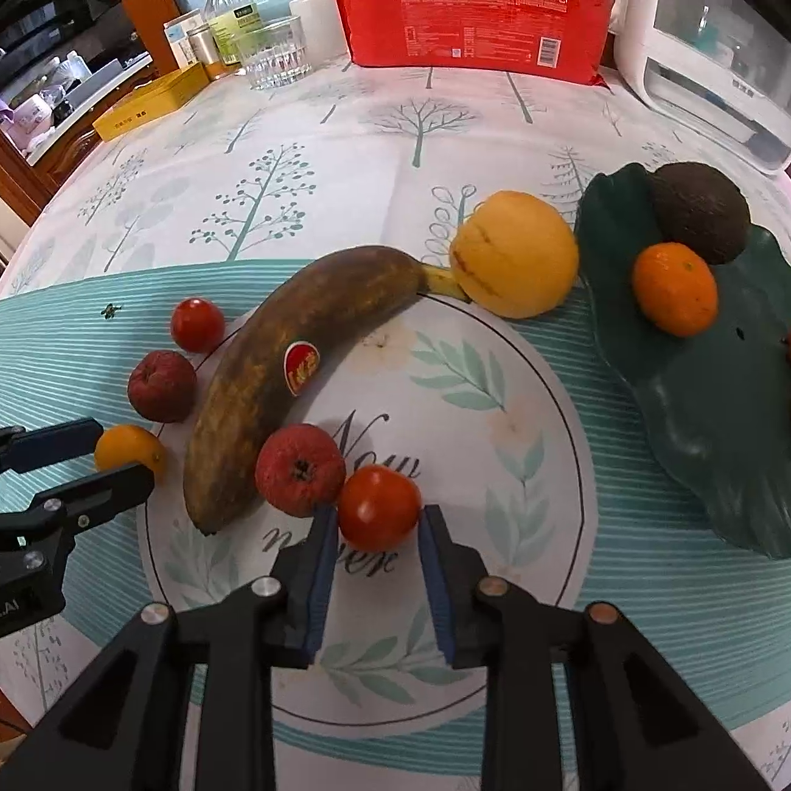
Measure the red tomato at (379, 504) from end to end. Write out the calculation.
Actual size ≈ 2.9 cm
Endpoints: (359, 549), (394, 471)
Apparent size = √((394 − 359)² + (549 − 471)²) = 85 px
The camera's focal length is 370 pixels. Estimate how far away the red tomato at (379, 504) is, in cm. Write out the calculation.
Distance = focal length × actual size / apparent size = 370 × 2.9 / 85 = 12.6 cm
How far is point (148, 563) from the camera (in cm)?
14.2
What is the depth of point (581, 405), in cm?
14.1
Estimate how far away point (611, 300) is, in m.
0.130
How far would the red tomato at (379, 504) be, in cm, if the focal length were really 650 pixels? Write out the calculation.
Distance = focal length × actual size / apparent size = 650 × 2.9 / 85 = 22.2 cm
